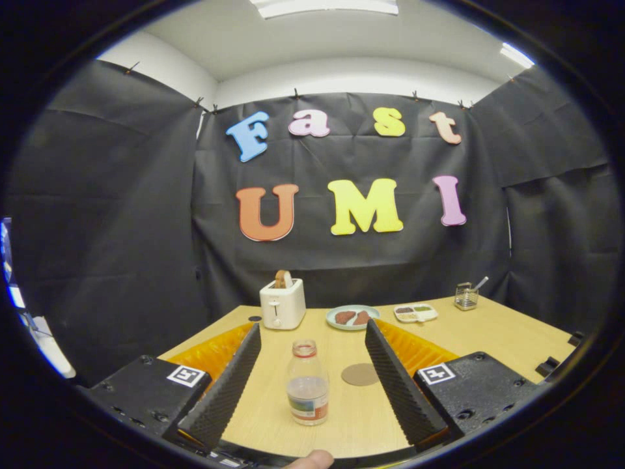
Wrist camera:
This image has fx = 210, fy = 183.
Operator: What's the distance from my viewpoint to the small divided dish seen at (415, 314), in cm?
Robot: Approx. 64 cm.
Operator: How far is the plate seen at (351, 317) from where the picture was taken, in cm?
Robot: Approx. 68 cm.
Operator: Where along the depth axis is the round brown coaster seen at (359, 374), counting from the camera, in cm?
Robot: Approx. 35 cm.
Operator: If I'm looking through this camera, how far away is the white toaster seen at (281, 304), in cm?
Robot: Approx. 63 cm.
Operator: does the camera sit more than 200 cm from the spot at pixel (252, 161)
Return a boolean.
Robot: False
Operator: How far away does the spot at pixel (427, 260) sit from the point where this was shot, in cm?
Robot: Approx. 88 cm.
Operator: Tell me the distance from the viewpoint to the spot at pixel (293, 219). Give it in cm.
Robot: Approx. 95 cm.
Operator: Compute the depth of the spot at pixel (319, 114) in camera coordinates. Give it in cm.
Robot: Approx. 99 cm.
